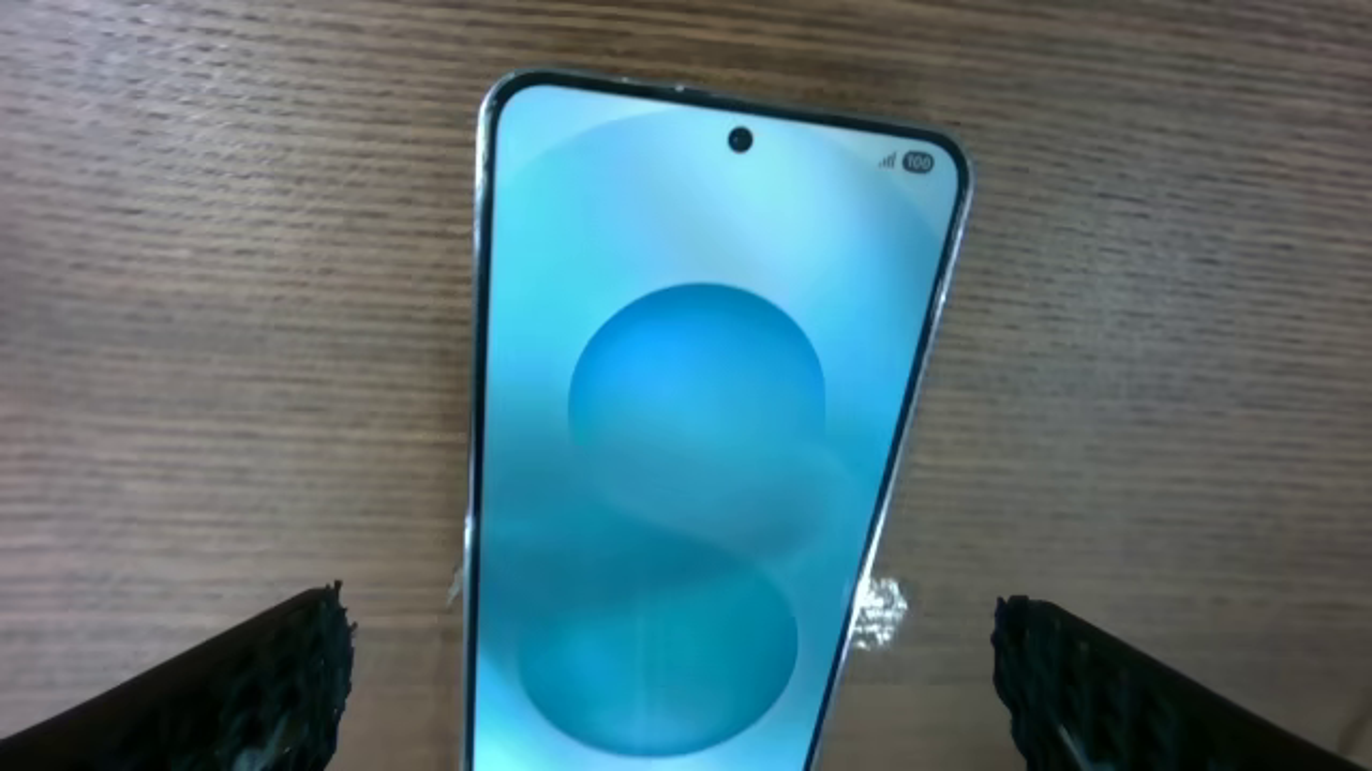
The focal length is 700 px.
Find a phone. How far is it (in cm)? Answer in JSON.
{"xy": [721, 232], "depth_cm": 10.1}
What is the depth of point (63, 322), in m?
0.11
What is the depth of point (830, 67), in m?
0.11
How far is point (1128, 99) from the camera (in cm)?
11.3
